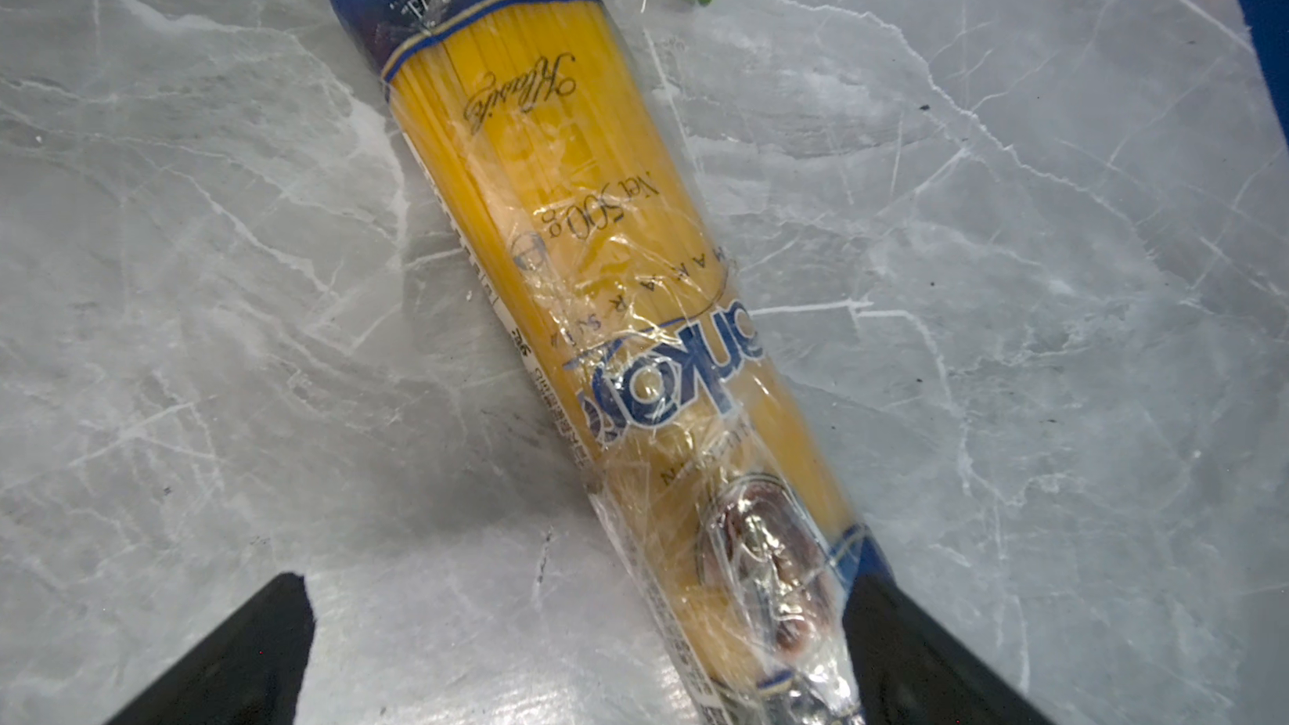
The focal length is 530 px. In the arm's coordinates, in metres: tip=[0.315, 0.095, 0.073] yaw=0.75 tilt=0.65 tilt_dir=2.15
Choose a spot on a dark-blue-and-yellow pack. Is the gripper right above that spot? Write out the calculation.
Dark-blue-and-yellow pack: pixel (566, 210)
Going straight down, the gripper lands at: (550, 518)
Offset right in the image ≈ 0.001 m
Offset up in the image ≈ 0.078 m
Image right, in the arm's axes = (cos(yaw), sin(yaw)) = (cos(0.75), sin(0.75)) = (0.732, 0.682)
Image up, in the arm's axes = (-sin(yaw), cos(yaw)) = (-0.682, 0.732)
Move = offset right * image right + offset up * image up = 0.001 * (0.732, 0.682) + 0.078 * (-0.682, 0.732) = (-0.052, 0.058) m
Target = tip + move = (0.315, 0.095) + (-0.052, 0.058) = (0.263, 0.153) m
Distance to move = sqrt((-0.052)^2 + 0.058^2) = 0.078 m
Lined up (within 0.02 m)? 0.078 >= 0.02, so no
